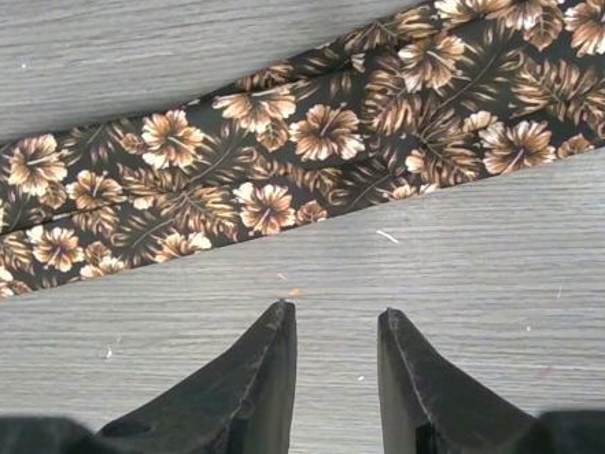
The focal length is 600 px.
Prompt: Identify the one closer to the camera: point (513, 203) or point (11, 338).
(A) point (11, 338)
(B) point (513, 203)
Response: B

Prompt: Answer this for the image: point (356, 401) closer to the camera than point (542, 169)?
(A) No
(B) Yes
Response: A

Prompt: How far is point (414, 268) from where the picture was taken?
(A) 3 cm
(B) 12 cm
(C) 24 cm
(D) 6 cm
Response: C

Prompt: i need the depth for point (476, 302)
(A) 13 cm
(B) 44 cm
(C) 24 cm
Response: C

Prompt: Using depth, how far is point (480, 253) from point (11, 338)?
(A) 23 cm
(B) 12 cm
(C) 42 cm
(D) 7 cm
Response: A

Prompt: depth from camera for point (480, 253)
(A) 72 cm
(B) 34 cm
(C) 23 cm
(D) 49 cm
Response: C

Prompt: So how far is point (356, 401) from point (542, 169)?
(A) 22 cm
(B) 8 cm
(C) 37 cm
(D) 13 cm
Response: D

